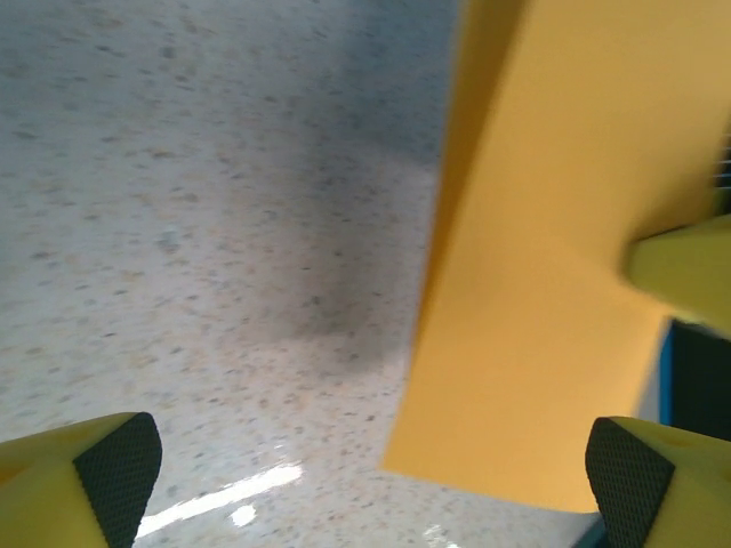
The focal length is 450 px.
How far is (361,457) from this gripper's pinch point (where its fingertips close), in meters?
0.155

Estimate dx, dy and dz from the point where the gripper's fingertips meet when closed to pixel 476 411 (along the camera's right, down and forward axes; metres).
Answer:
(0.037, 0.014, 0.061)

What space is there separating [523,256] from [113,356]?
0.474 feet

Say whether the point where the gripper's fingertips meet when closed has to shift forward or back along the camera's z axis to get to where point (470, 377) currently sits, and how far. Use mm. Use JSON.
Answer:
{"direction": "forward", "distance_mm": 58}

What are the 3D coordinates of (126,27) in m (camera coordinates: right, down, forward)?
(-0.085, -0.087, 0.155)

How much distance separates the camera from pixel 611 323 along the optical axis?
0.153 m

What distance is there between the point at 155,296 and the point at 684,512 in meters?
0.161

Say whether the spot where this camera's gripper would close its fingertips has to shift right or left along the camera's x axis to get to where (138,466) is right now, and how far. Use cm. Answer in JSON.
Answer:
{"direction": "left", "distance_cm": 4.6}

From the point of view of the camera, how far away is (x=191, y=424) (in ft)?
0.568

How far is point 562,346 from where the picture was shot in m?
0.153

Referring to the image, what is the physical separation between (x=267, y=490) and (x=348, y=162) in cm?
15.9

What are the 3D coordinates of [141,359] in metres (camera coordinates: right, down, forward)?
(-0.081, 0.031, 0.160)

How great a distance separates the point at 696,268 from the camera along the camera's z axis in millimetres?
134

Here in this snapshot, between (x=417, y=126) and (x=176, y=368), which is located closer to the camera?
(x=176, y=368)

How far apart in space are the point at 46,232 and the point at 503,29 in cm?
16.0

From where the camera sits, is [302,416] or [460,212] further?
[302,416]

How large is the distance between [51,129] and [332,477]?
18.9 cm

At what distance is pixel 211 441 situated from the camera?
0.585 ft

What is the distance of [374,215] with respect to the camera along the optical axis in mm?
238

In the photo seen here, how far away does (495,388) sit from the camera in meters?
0.153

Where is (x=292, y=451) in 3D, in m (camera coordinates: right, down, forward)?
(-0.034, 0.082, 0.205)

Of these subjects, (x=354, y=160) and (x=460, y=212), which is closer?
(x=460, y=212)

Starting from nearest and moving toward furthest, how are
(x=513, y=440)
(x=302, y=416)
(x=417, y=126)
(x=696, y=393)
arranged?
(x=513, y=440), (x=302, y=416), (x=417, y=126), (x=696, y=393)

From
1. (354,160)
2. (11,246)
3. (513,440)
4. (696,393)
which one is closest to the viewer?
(11,246)

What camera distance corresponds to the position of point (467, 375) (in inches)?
5.95

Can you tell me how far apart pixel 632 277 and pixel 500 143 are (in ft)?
0.210

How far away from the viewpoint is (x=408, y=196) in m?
0.257
